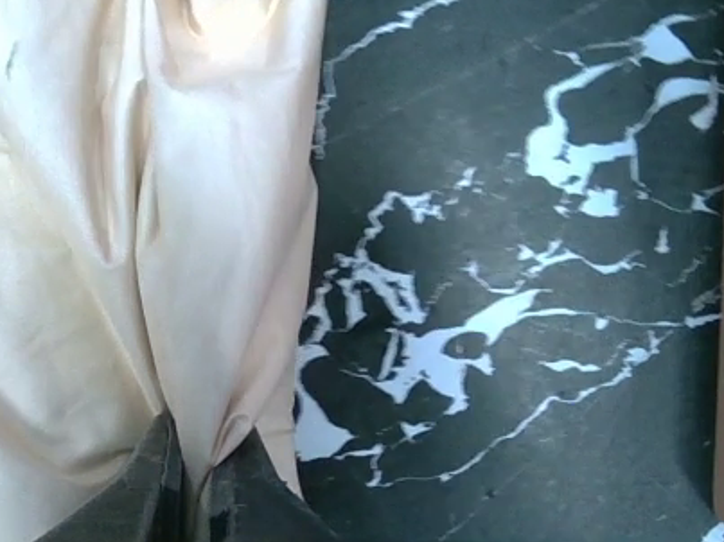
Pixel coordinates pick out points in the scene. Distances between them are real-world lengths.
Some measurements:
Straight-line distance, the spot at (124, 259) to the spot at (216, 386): 3 centimetres.
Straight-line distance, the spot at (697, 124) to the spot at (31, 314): 14 centimetres.
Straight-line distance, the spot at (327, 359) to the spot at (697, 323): 8 centimetres.
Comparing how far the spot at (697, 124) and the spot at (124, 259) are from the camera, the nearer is the spot at (124, 259).
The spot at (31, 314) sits 13 centimetres from the camera.
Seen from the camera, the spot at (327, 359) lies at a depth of 18 centimetres.
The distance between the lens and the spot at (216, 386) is 12 centimetres.
